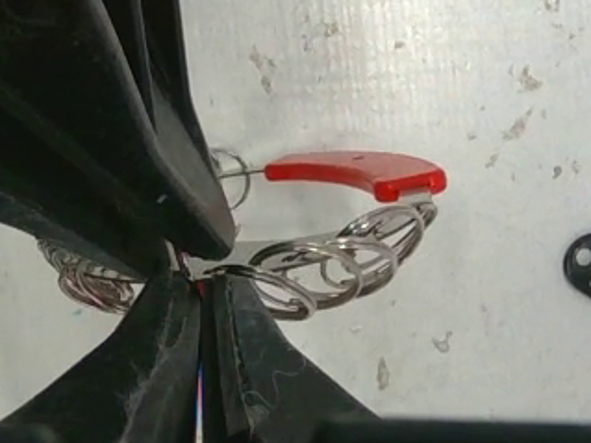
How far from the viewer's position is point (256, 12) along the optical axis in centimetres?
26.8

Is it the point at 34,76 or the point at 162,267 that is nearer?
the point at 34,76

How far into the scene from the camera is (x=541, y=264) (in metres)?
0.29

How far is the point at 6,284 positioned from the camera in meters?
0.28

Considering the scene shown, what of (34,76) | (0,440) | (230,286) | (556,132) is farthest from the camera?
(556,132)

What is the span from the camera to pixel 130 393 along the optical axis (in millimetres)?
85

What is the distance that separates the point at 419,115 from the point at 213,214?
0.505 ft

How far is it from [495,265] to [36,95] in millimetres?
221

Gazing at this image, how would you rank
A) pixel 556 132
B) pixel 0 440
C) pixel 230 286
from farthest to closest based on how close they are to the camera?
pixel 556 132 → pixel 230 286 → pixel 0 440

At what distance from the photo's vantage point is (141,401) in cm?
8.3

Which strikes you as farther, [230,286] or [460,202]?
[460,202]

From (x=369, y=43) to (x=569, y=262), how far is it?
0.335 feet

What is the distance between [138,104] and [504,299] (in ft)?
0.69

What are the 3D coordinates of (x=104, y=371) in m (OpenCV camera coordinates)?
(-0.022, 0.017, 0.091)

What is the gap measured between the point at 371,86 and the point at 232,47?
4.9 cm

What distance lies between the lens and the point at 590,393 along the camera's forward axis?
0.981ft

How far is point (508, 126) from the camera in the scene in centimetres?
28.0

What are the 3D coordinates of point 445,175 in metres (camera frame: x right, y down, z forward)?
(0.050, -0.016, 0.279)

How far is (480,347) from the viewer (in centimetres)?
29.3

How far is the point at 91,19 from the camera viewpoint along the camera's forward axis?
0.09 metres

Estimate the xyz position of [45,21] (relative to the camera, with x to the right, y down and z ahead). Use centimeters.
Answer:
(-2.7, -2.2, 8.3)

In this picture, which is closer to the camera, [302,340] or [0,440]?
[0,440]

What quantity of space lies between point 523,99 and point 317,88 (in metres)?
0.07
